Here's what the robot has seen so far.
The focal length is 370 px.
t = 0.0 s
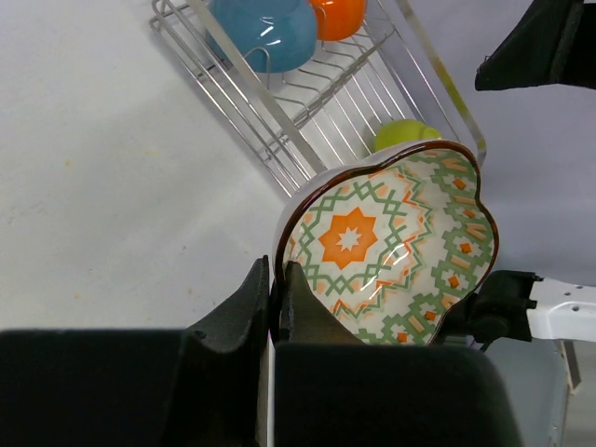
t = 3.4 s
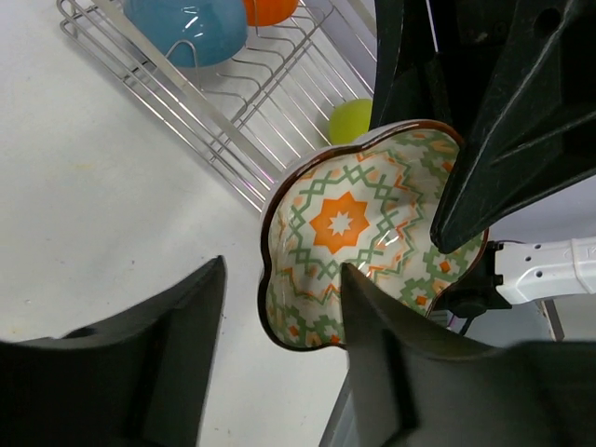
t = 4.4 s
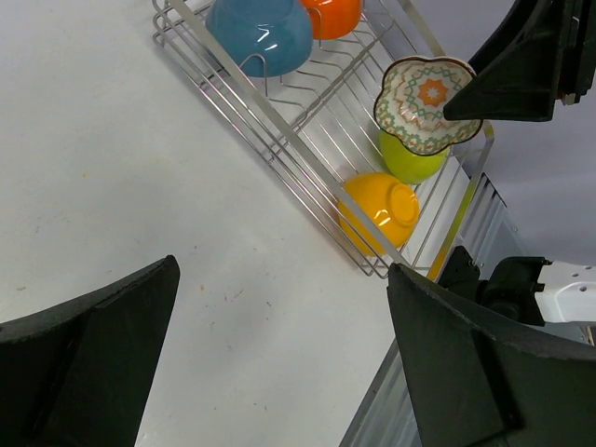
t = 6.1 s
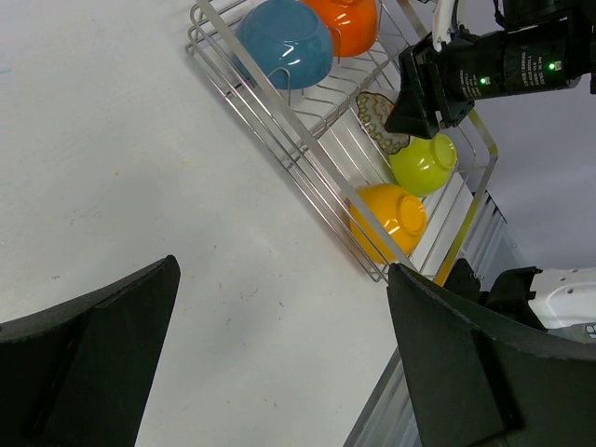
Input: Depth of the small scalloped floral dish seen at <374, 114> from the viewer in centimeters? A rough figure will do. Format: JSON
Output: {"answer_cm": 49}
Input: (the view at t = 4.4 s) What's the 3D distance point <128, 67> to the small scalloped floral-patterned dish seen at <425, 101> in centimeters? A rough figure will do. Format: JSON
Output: {"answer_cm": 29}
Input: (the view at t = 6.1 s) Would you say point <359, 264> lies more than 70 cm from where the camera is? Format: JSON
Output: {"answer": false}
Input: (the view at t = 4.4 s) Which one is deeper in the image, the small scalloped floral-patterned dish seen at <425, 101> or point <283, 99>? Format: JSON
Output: {"answer": "point <283, 99>"}
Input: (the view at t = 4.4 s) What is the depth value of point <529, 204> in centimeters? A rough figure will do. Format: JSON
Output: {"answer_cm": 71}
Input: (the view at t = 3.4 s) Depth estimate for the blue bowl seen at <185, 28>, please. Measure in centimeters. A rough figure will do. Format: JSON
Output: {"answer_cm": 31}
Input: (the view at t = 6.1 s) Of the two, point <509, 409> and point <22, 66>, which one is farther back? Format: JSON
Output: {"answer": "point <22, 66>"}
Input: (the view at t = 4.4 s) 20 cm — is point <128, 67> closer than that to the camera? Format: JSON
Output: {"answer": false}
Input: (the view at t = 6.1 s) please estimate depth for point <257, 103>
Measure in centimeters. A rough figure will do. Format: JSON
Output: {"answer_cm": 45}
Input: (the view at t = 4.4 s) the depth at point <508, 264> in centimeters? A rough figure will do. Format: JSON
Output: {"answer_cm": 50}
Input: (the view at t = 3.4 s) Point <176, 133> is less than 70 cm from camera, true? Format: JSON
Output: {"answer": true}
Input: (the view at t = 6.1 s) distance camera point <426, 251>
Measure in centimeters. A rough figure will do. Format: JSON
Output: {"answer_cm": 60}
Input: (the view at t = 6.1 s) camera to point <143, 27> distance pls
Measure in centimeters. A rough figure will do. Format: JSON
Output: {"answer_cm": 39}
